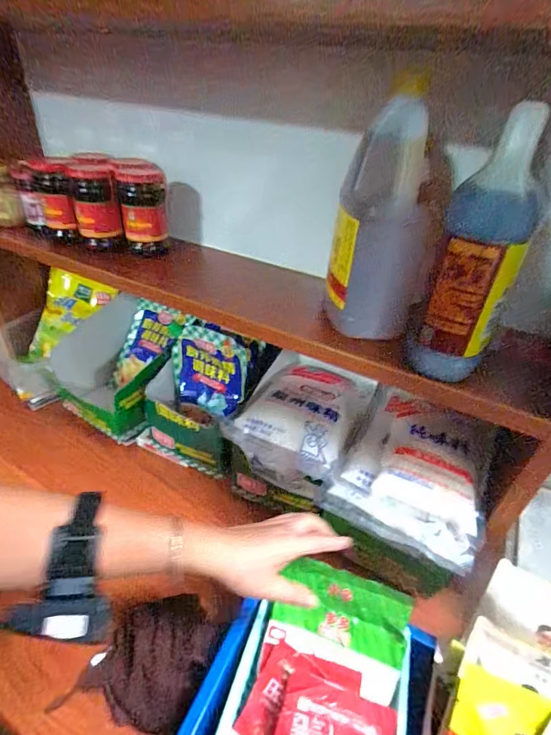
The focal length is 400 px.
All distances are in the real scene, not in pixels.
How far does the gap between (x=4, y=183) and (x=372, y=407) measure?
2.073ft

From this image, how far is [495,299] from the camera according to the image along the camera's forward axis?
330 mm

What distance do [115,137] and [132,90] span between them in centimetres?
9.9

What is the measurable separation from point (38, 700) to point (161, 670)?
130mm

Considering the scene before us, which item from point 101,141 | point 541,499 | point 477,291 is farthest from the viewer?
point 101,141

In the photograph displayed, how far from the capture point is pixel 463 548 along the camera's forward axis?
414mm

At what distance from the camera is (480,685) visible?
32.7cm

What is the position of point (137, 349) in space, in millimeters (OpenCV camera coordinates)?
(-258, -33, 741)

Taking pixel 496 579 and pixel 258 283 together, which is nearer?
pixel 496 579

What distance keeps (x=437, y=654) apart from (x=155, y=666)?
283 mm

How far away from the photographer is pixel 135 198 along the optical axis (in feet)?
1.754

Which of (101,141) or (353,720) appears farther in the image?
(101,141)

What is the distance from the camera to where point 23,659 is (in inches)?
16.70

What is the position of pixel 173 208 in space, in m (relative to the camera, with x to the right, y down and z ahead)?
(-0.150, -0.234, 0.582)

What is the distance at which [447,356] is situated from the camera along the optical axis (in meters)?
0.368

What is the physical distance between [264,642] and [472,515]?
0.252 m

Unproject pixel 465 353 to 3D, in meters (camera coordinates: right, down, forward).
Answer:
(0.173, -0.013, 0.361)

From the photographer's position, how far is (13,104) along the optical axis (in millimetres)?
606

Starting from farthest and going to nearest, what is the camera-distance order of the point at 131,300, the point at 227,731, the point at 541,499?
the point at 131,300
the point at 541,499
the point at 227,731

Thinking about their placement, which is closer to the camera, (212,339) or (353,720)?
(353,720)

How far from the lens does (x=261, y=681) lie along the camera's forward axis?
38.1 cm

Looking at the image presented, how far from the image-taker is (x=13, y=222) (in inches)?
24.74

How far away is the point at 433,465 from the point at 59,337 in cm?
67.6
